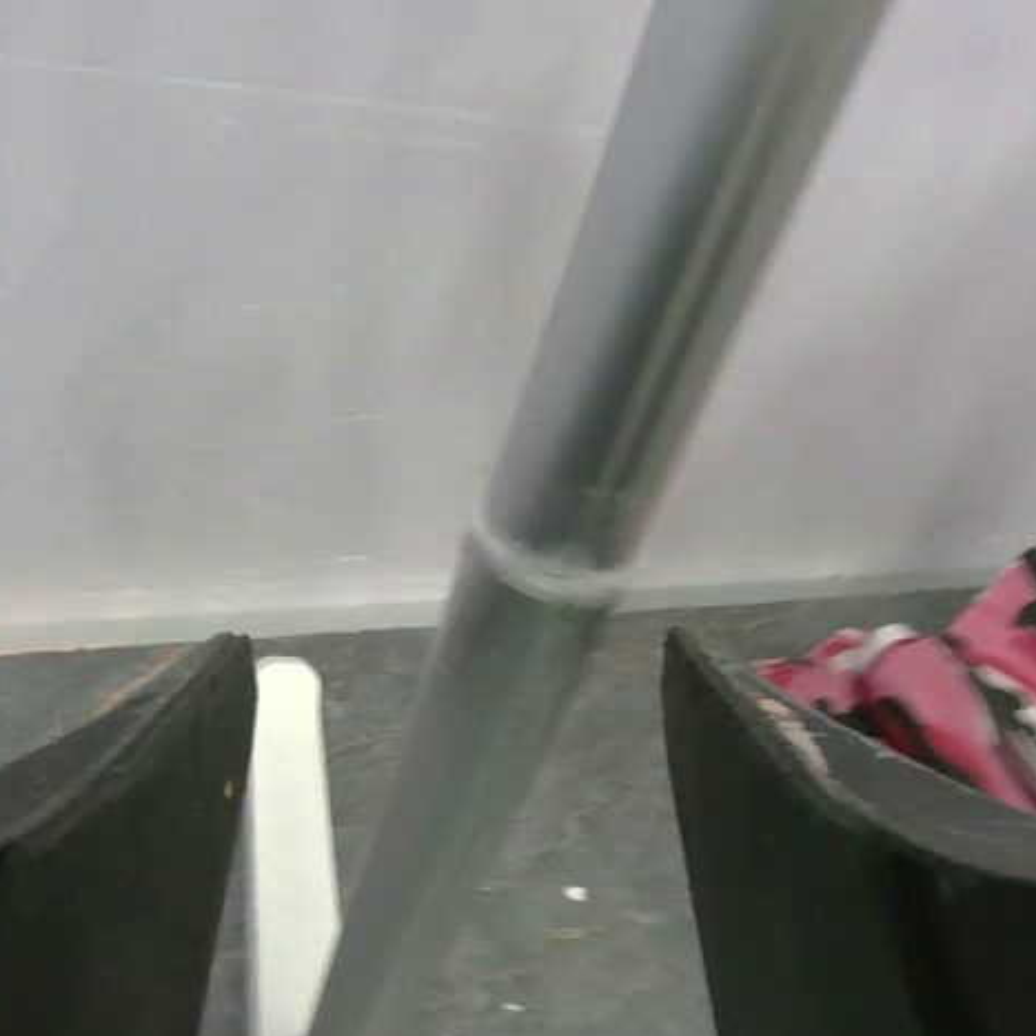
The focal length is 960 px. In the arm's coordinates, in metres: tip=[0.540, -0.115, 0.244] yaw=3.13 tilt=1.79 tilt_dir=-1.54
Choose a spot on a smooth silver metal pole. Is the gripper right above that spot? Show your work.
Smooth silver metal pole: pixel (746, 65)
Going straight down, the gripper lands at: (457, 655)
Error right in the picture ≈ 0.012 m
Error up in the picture ≈ -0.008 m (measured parallel to the ground, though from here the point appears above the landing spot)
Picture right, in the arm's axes = (cos(yaw), sin(yaw)) = (cos(3.13), sin(3.13)) = (-1.000, 0.012)
Picture up, in the arm's axes = (-sin(yaw), cos(yaw)) = (-0.012, -1.000)
Move = error right × picture right + error up × picture up = 0.012 × (-1.000, 0.012) + (-0.008) × (-0.012, -1.000) = (-0.012, 0.008) m
Target = tip + move = (0.540, -0.115) + (-0.012, 0.008) = (0.528, -0.107) m
Length of the move = √((-0.012)² + 0.008²) = 0.014 m
Lined up (within 0.02 m)? 0.014 < 0.02, so yes
